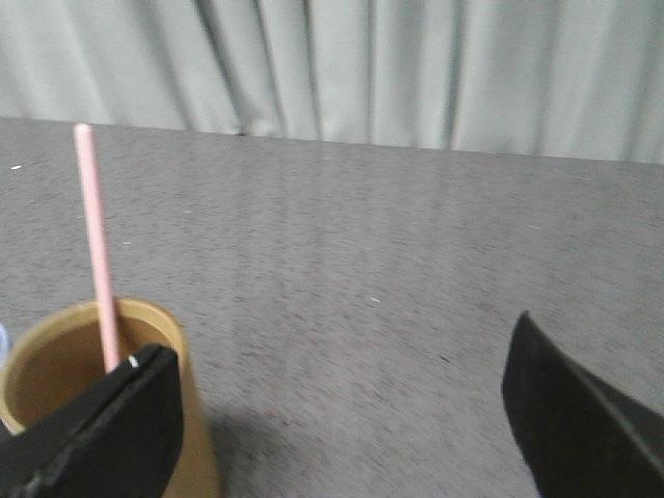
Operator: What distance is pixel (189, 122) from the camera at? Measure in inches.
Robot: It's roughly 29.1in from the lens.
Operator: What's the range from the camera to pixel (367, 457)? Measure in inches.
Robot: 13.2in, roughly.
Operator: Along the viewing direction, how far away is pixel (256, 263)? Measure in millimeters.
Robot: About 497mm.
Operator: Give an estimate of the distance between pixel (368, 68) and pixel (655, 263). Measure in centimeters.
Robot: Around 38.3cm.
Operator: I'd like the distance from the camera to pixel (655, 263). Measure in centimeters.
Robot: Pixel (655, 263) sits about 49.5cm away.
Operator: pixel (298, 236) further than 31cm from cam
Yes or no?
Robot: Yes
